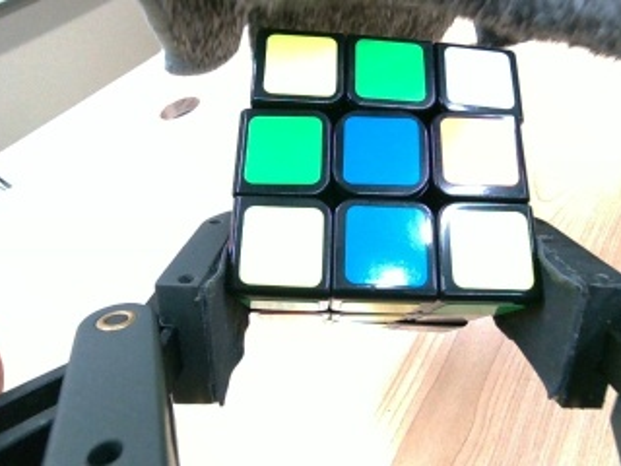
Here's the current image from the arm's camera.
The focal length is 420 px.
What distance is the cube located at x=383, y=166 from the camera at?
Around 8.6 cm
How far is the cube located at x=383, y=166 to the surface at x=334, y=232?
Around 1.7 cm
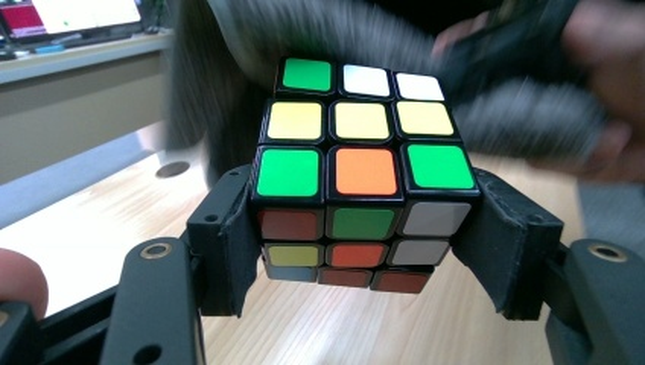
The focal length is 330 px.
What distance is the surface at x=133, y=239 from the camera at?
Around 35.9 cm
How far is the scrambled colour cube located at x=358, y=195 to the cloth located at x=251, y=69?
Around 8.9 cm
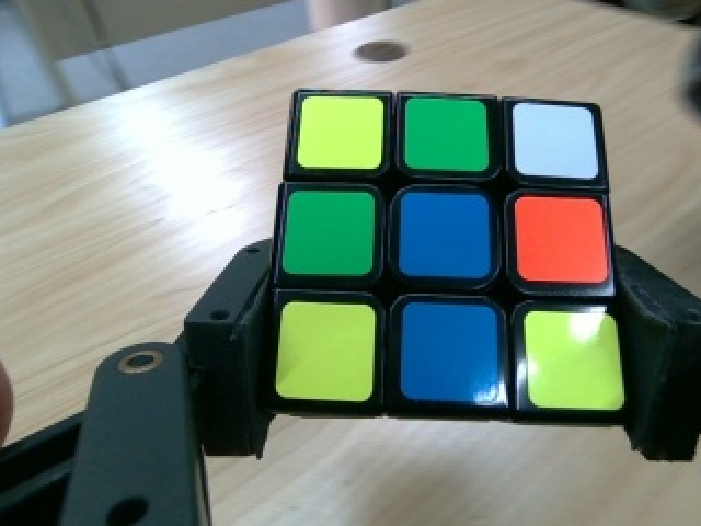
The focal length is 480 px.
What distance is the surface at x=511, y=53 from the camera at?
Around 41.5 cm
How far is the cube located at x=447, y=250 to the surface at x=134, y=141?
Around 32.8 cm
